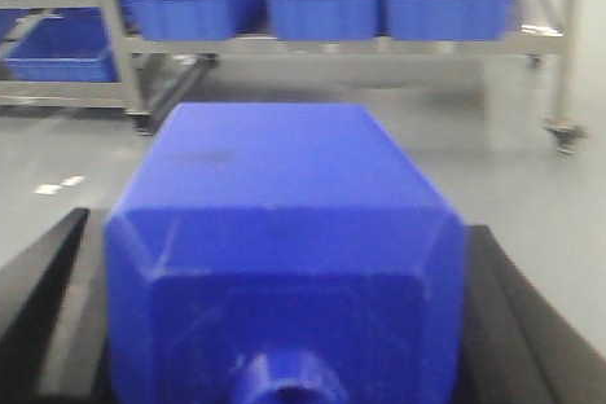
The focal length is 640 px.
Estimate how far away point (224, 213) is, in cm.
8.2
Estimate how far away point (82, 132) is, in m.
2.421
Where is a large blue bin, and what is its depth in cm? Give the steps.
Position in the image: (286, 268)
Opposite edges: (109, 282), (462, 282)
Size in pixels = 462 - 109 = 353 px
True size ~ 4.5 cm
Distance = focal length * true size / size in pixels = 640 * 4.5 / 353 = 8.2 cm
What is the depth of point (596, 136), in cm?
205.9
